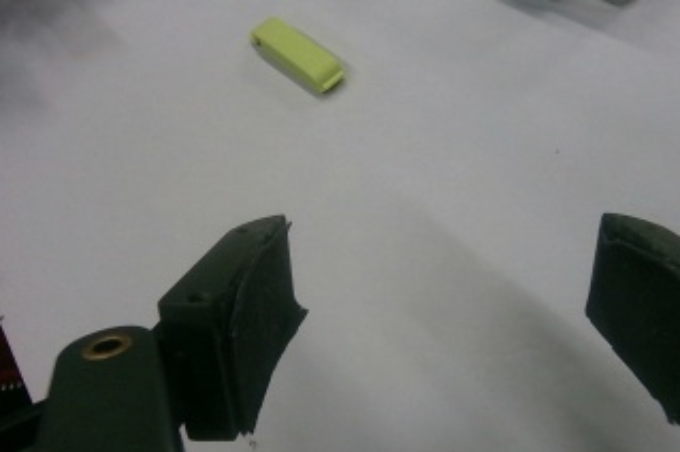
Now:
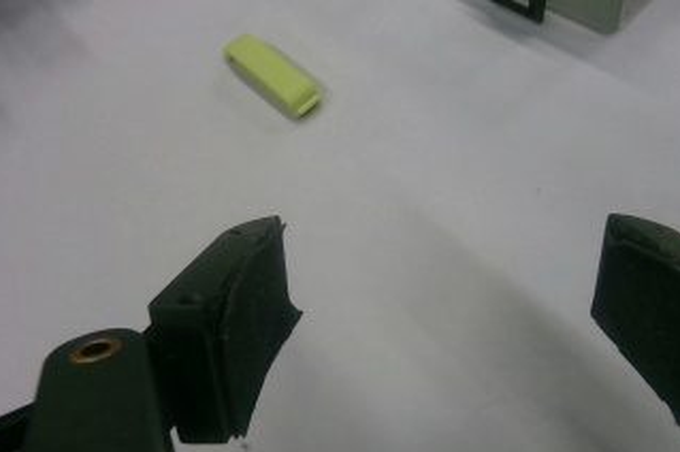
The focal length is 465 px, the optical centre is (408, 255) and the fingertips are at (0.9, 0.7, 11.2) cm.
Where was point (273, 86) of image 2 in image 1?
[299, 63]
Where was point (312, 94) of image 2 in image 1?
[336, 71]
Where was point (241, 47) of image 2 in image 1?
[269, 30]
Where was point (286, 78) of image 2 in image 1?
[312, 57]
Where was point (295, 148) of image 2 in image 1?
[316, 127]
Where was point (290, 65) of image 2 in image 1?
[315, 45]
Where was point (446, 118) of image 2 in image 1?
[465, 90]
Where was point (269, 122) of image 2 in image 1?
[294, 101]
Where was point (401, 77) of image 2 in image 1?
[422, 54]
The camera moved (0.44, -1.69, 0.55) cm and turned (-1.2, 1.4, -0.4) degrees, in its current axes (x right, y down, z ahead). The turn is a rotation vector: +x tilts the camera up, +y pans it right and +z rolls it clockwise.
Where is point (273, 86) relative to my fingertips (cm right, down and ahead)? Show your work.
Match in image 1: (299, 63)
Lens distortion: small
Without the rotation = (299, 63) rotated by (1.2, -1.4, 0.4) degrees = (287, 49)
Shift in y = 49 − 86 = -37 px
Pixels from centre = 49 − 255 = -206 px
Depth = (focal length × move down − pixels from centre × move ahead) ÷ shift = (465 × (-1.69) − (-206) × 0.55) ÷ (-37) = (-785.85 − (-113.3)) ÷ (-37) = -672.55 ÷ (-37) = 18.2 cm
Right of the camera = (x − centre x) × depth ÷ focal length = (273 − 408) × 18.2 ÷ 465 = -5.3 cm
Down from the camera = (y − centre y) × depth ÷ focal length = (86 − 255) × 18.2 ÷ 465 = -6.6 cm
From the fingertips = (right, down, depth) − fingertips = (-5.3, -6.6, 18.2) − (0.9, 0.7, 11.2) = (-6.2, -7.3, 7.0) cm
Would the fingertips close on that exact spot? no
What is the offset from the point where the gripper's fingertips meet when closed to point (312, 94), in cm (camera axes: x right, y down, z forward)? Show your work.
Match in image 1: (336, 71)
Lens distortion: small
Without the rotation = (336, 71) rotated by (1.2, -1.4, 0.4) degrees = (325, 58)
Shift in y = 58 − 94 = -36 px
Pixels from centre = 58 − 255 = -197 px
Depth = (focal length × move down − pixels from centre × move ahead) ÷ shift = (465 × (-1.69) − (-197) × 0.55) ÷ (-36) = (-785.85 − (-108.35)) ÷ (-36) = -677.5 ÷ (-36) = 18.8 cm
Right of the camera = (x − centre x) × depth ÷ focal length = (312 − 408) × 18.8 ÷ 465 = -3.9 cm
Down from the camera = (y − centre y) × depth ÷ focal length = (94 − 255) × 18.8 ÷ 465 = -6.5 cm
From the fingertips = (right, down, depth) − fingertips = (-3.9, -6.5, 18.8) − (0.9, 0.7, 11.2) = (-4.8, -7.2, 7.6) cm
Would the fingertips close on that exact spot? no
